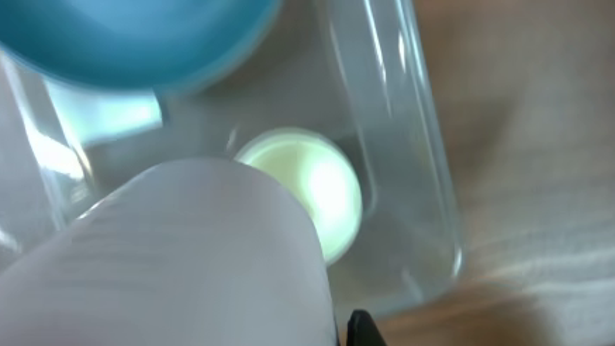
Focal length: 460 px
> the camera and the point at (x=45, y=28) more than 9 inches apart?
Yes.
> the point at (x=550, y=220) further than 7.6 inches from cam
Yes.
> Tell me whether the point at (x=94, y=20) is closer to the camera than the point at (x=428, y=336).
Yes.
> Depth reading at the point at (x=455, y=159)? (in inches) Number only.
15
